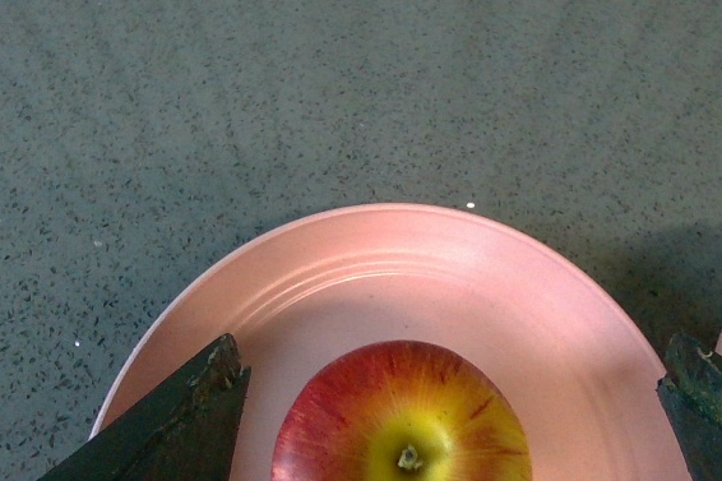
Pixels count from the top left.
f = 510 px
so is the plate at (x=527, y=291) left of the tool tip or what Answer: nope
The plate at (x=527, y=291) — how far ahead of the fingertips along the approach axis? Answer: It's 8.9 centimeters.
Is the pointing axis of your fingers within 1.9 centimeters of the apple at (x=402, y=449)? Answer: nope
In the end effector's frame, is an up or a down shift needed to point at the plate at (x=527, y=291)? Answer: You'd move down.
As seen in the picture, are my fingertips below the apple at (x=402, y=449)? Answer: Nope.
